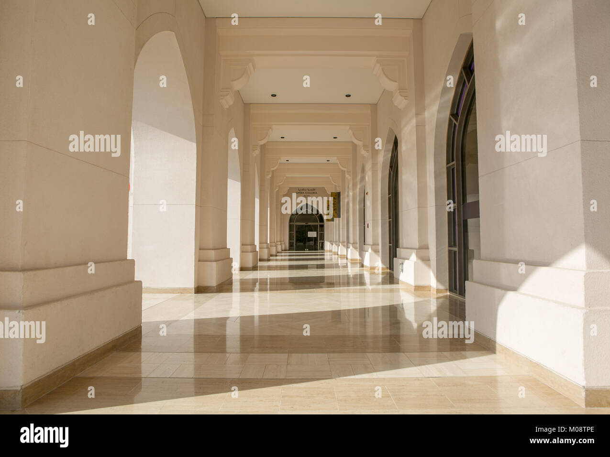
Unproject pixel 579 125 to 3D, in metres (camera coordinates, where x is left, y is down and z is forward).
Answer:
(-1.88, -0.71, 2.72)

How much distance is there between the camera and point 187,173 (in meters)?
7.64

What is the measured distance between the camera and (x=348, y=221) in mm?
20972

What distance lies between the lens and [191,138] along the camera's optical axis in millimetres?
7645

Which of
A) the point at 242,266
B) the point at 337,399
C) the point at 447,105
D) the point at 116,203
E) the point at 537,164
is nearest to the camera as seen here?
the point at 337,399

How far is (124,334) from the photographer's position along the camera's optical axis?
4041 mm

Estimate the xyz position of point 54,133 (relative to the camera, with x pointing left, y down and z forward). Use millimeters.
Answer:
(1892, -721, 3016)

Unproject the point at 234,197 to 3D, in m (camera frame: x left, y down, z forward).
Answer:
(2.35, -1.05, 13.30)

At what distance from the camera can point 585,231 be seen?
2.67 meters

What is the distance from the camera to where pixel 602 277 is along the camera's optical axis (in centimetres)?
261

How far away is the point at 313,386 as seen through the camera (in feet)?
9.47

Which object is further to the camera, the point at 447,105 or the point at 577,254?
the point at 447,105

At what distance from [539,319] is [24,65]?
13.5 feet

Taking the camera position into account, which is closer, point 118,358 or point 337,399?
point 337,399

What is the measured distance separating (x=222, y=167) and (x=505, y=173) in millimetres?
6635

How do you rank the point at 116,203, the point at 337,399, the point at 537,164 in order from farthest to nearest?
the point at 116,203 > the point at 537,164 > the point at 337,399

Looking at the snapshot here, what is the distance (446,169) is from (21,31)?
683 centimetres

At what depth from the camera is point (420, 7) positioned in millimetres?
7953

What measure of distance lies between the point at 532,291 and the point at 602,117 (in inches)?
54.0

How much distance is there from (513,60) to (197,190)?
5.85 metres

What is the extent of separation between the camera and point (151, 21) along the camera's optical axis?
5.22 meters

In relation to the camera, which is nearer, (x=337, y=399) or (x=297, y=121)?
(x=337, y=399)

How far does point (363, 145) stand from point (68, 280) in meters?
12.1
